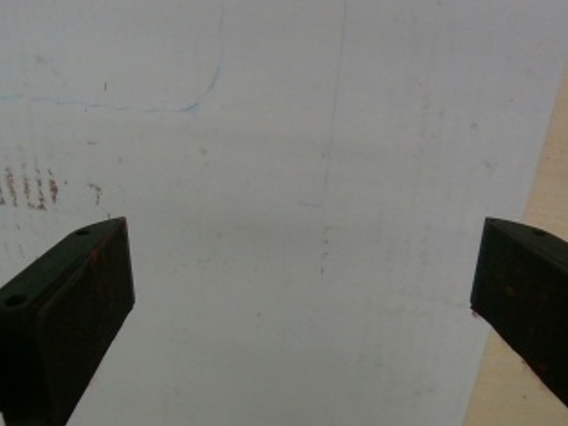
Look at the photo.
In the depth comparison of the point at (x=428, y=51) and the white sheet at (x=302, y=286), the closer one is the point at (x=428, y=51).
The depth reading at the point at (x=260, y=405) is 27.0 cm.
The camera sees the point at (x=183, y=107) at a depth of 21.9 cm.
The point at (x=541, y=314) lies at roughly 7.8 cm from the camera.
